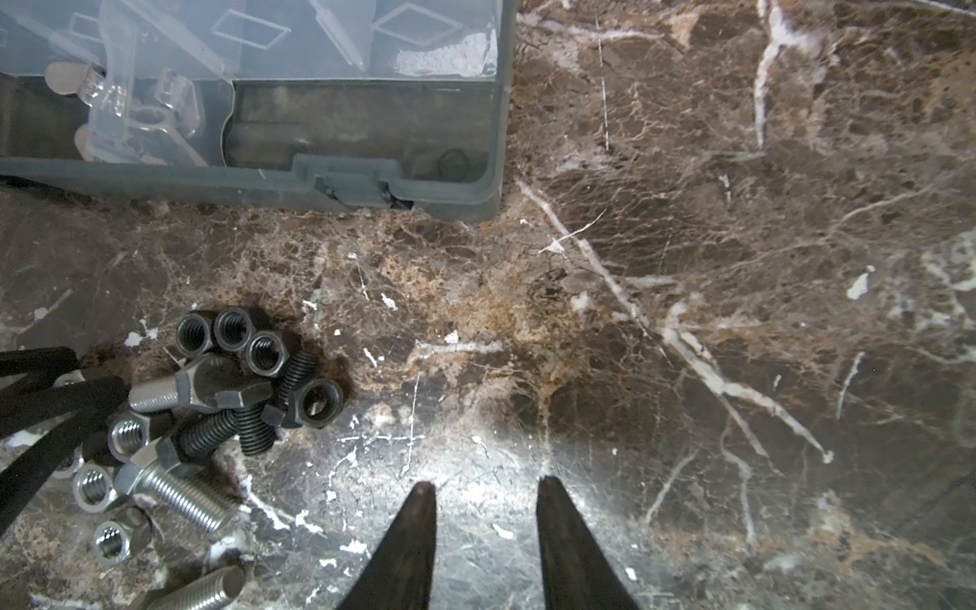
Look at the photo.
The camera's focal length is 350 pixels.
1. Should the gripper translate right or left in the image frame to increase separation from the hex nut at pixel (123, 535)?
right
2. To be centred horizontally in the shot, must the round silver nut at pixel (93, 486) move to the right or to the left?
right
